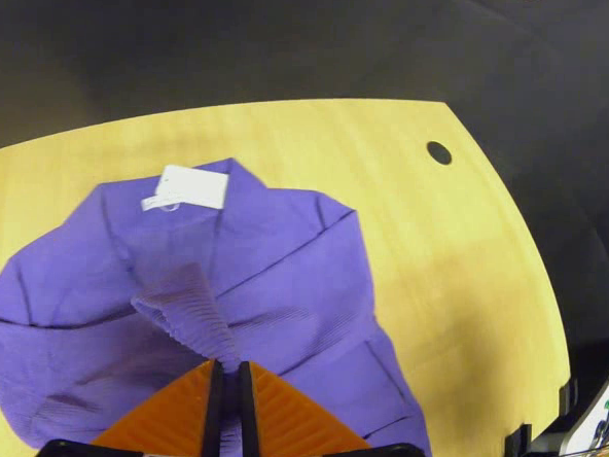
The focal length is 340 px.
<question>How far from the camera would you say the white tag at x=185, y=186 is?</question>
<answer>About 13.4 inches</answer>
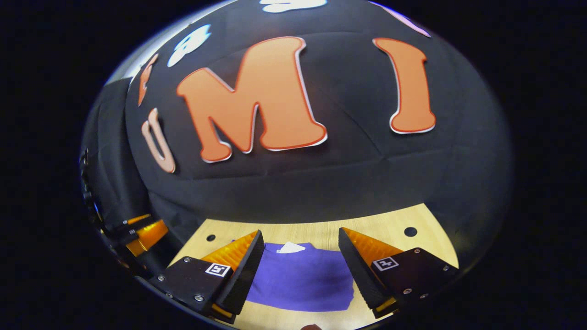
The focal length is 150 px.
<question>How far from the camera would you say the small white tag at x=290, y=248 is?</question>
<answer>About 17.3 inches</answer>
